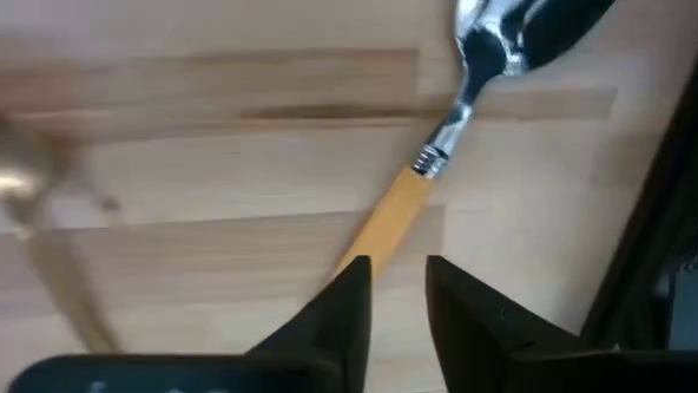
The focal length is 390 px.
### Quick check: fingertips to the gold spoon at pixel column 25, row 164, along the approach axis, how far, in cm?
2.0

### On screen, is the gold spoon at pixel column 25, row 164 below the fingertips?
no

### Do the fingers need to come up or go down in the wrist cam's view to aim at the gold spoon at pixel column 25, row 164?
up

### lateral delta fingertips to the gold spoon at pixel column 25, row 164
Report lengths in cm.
11.8 to the left

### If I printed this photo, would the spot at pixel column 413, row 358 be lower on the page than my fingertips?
yes

